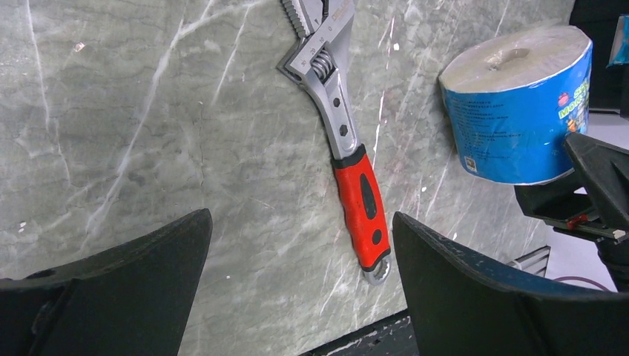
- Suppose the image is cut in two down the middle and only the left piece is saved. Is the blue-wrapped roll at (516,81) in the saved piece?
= no
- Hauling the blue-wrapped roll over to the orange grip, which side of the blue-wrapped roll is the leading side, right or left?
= left
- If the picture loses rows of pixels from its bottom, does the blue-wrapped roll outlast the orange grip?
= yes
